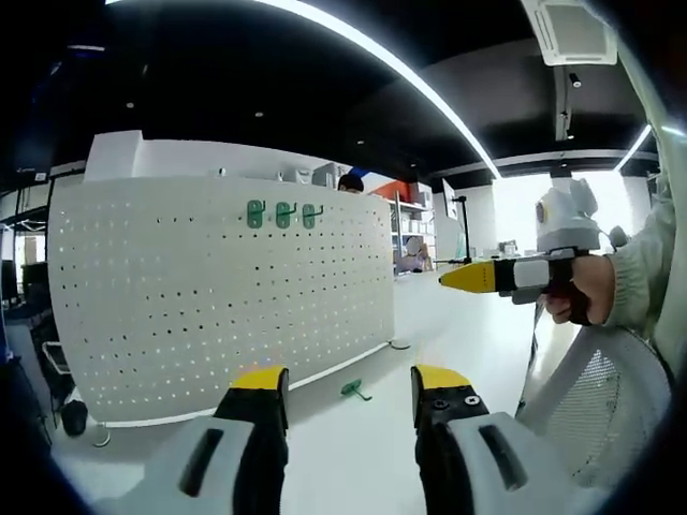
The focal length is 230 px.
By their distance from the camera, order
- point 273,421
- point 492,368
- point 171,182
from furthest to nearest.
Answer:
point 492,368 > point 171,182 > point 273,421

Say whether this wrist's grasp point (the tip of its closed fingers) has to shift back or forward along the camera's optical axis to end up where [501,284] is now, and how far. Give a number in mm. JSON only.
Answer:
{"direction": "forward", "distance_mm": 30}

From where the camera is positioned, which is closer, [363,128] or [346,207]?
[346,207]

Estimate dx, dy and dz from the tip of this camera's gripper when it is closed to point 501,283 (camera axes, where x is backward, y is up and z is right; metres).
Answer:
(-0.030, 0.033, 0.128)

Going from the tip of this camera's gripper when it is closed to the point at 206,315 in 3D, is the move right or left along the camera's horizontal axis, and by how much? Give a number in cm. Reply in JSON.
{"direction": "left", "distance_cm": 20.1}

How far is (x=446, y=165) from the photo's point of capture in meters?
4.430

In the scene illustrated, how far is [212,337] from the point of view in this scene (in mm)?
280

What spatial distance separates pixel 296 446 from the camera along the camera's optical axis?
8.66 inches

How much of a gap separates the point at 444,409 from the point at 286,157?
3.467m

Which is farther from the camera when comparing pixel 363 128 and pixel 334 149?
pixel 334 149

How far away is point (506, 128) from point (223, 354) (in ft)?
14.423

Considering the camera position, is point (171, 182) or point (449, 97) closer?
point (171, 182)

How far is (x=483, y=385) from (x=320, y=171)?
3.193 metres

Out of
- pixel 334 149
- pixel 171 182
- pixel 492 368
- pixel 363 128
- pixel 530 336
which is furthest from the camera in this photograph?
pixel 334 149

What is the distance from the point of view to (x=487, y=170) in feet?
14.416

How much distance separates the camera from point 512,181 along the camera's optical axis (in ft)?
13.622

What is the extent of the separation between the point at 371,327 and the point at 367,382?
0.151 meters

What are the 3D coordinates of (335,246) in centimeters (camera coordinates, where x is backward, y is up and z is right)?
(-44.1, 3.2, -2.3)

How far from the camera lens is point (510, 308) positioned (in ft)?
2.273

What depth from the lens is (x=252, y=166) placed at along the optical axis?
2668 mm

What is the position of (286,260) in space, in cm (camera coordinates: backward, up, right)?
(-36.8, 0.4, -10.2)

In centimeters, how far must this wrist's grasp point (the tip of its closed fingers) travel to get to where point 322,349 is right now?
32.1

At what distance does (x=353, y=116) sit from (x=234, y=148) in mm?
1660

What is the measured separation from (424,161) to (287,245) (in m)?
4.712

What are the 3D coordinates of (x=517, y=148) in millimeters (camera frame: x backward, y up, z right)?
(-3198, 2313, 3454)

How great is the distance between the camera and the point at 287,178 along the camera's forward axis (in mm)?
2841

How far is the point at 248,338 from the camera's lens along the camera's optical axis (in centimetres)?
32.0
